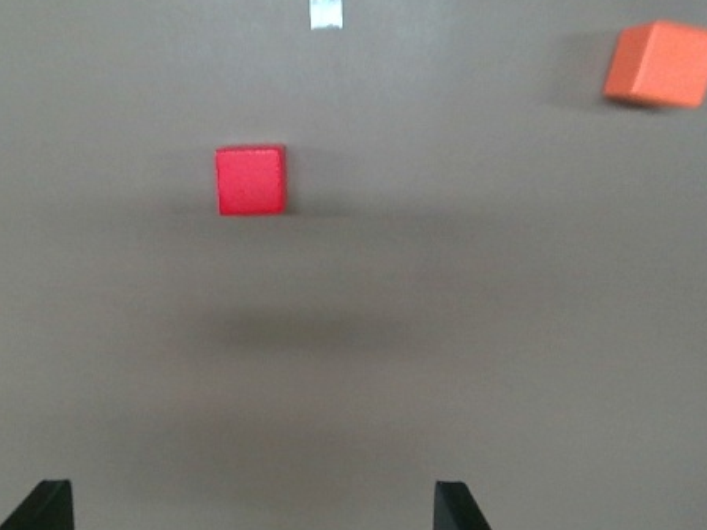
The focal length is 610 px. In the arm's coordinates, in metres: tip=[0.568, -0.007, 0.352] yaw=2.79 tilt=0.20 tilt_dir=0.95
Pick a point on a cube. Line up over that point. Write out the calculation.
Cube: at (665, 60)
Spot straight below the gripper: (304, 218)
Gap right in the picture ~ 0.252 m
Gap up in the picture ~ 0.119 m
Picture right, in the arm's axes = (cos(yaw), sin(yaw)) = (cos(2.79), sin(2.79)) = (-0.939, 0.344)
Picture up, in the arm's axes = (-sin(yaw), cos(yaw)) = (-0.344, -0.939)
Move = gap right * picture right + gap up * picture up = 0.252 * (-0.939, 0.344) + 0.119 * (-0.344, -0.939) = (-0.278, -0.025) m
Target = tip + move = (0.568, -0.007) + (-0.278, -0.025) = (0.290, -0.032) m
Distance to move = sqrt((-0.278)**2 + (-0.025)**2) = 0.279 m
Lined up already (within 0.02 m)? 0.279 >= 0.02, so no
